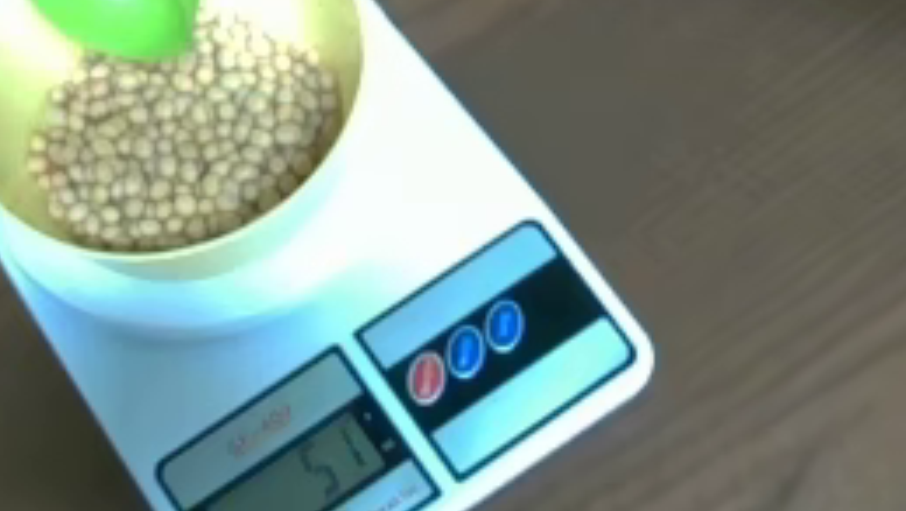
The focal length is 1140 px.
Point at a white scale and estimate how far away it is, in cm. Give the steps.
Location: (334, 386)
Edge pixels: (109, 440), (517, 169)
Size in pixels = sqrt((517 - 109)**2 + (440 - 169)**2) = 490 px
Actual size ~ 15.2 cm
Distance from the camera = focal length * actual size / size in pixels = 1140 * 15.2 / 490 = 35.4 cm
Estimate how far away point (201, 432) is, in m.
0.341
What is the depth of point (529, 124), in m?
0.386
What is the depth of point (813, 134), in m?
0.373
